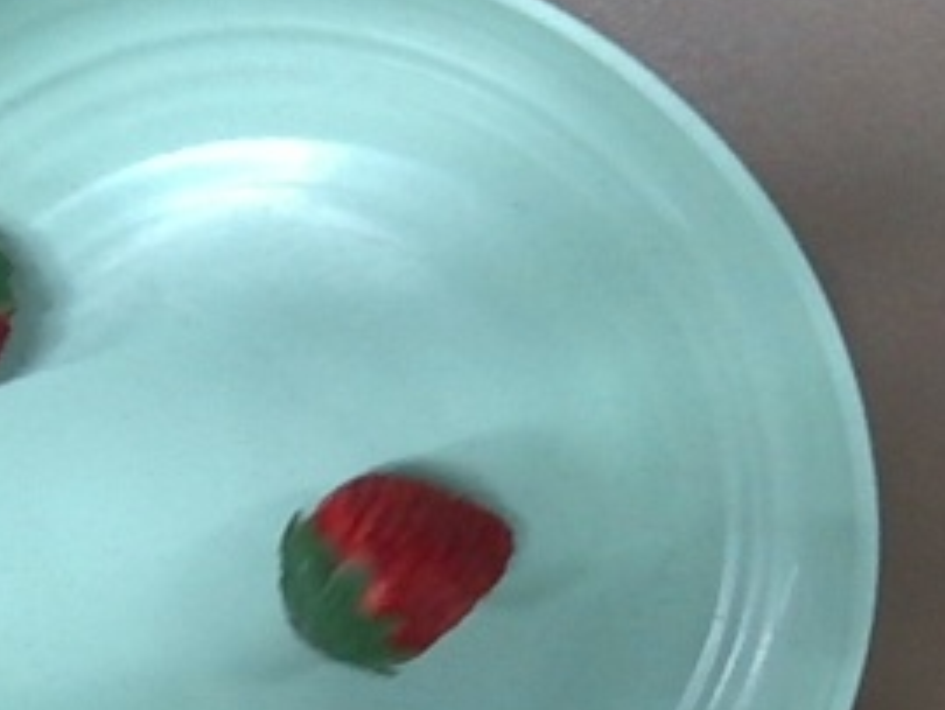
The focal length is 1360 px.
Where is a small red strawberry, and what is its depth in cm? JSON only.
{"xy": [397, 554], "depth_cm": 21.5}
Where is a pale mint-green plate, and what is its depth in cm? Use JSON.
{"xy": [344, 211], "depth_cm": 22.7}
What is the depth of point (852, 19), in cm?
22.4
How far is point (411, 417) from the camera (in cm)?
23.5
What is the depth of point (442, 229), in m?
0.227
